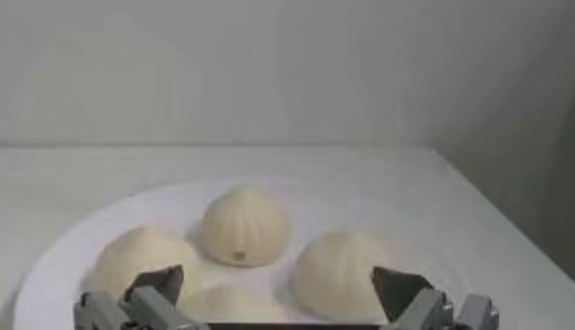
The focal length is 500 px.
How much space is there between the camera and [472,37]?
0.640 meters

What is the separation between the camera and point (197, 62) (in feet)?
2.024

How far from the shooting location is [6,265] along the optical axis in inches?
15.39

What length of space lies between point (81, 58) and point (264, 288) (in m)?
0.392

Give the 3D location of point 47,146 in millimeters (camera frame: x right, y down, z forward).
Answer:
(-304, -24, 608)

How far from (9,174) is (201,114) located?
0.238 metres

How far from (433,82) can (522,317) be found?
0.344m

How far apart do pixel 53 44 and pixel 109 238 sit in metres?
0.309

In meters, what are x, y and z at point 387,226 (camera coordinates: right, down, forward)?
(0.094, 0.058, 0.482)

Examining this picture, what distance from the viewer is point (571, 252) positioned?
0.798 metres

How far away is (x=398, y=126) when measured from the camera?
681 mm

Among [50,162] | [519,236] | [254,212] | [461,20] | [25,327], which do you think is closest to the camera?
[25,327]

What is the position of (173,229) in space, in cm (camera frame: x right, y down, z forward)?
(-10.5, 5.9, 44.9)

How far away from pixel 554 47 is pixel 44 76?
65.1 centimetres

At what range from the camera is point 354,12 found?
2.007ft

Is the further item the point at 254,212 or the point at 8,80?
the point at 8,80

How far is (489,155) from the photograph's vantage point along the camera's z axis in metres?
0.713

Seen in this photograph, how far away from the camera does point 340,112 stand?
66.4 cm

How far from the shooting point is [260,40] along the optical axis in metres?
0.614

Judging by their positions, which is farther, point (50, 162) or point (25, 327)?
point (50, 162)

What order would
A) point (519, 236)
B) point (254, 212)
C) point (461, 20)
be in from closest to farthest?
1. point (254, 212)
2. point (519, 236)
3. point (461, 20)

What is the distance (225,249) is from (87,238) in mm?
115

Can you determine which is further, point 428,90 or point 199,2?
point 428,90
